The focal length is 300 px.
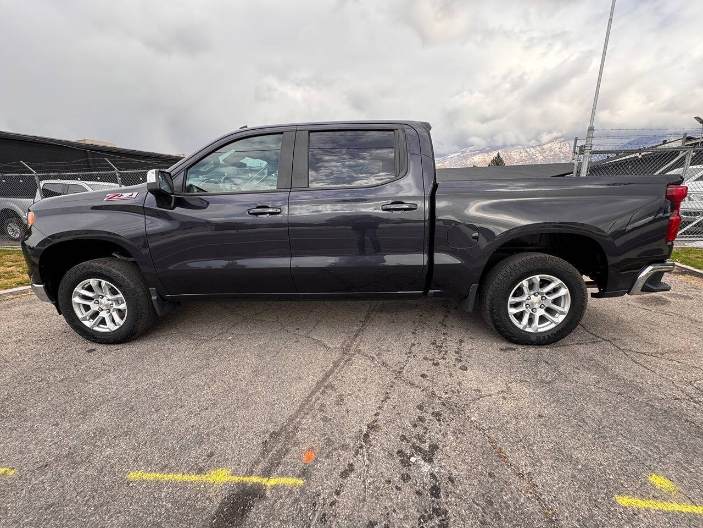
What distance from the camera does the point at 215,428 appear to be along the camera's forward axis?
1.81 metres

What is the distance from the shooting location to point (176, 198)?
2527mm

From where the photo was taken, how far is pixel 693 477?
1452 mm

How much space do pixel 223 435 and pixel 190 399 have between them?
0.49 metres

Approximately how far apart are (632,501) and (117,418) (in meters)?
2.78

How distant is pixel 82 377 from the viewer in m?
2.33

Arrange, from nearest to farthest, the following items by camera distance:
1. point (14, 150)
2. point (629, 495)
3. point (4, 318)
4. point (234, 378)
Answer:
point (629, 495), point (234, 378), point (4, 318), point (14, 150)

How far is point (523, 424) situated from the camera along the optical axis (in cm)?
179

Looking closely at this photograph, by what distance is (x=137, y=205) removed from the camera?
2543 millimetres

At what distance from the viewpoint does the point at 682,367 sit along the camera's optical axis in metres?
2.31

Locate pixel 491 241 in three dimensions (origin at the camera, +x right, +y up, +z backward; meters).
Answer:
(1.13, 0.18, -2.44)

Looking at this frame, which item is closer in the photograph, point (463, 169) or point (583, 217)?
point (583, 217)

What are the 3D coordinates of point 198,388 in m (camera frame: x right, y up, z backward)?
(-1.10, -0.90, -2.18)

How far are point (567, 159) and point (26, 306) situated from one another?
13.0 m

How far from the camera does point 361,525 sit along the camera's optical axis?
1278 mm

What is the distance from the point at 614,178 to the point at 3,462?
175 inches

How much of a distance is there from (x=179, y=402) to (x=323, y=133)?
7.65 ft

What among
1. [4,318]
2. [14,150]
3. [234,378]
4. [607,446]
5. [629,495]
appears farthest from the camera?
[14,150]

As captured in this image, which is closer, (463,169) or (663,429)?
(663,429)

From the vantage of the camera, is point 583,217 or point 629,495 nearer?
point 629,495

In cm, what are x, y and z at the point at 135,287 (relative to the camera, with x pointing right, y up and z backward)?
(-189, -21, -265)

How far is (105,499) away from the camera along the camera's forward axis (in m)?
1.40

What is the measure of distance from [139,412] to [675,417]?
10.9 feet
